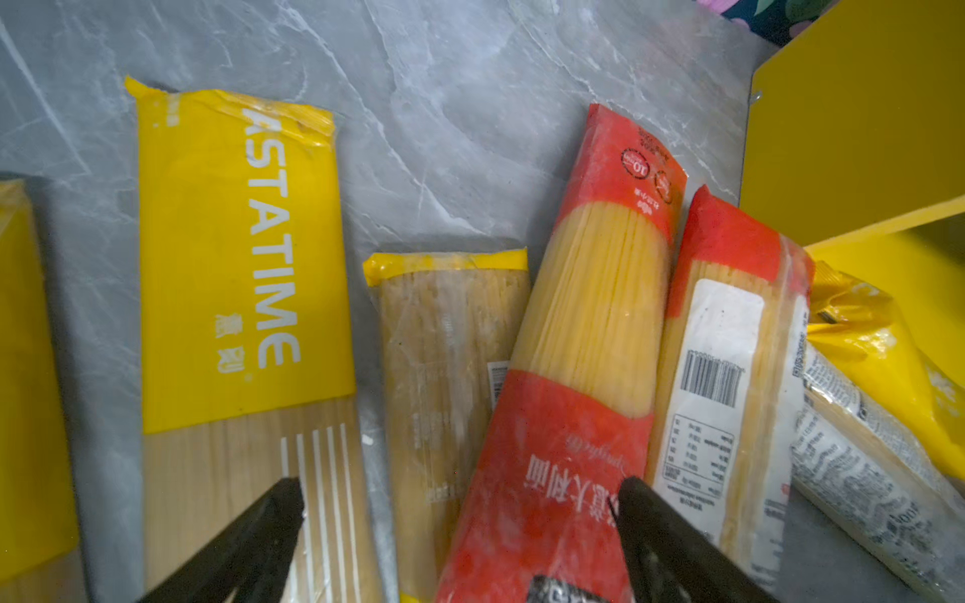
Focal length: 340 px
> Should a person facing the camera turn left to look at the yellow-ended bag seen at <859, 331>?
yes
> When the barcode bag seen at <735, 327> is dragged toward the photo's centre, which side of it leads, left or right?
left
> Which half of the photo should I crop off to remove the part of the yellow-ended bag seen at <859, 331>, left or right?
right
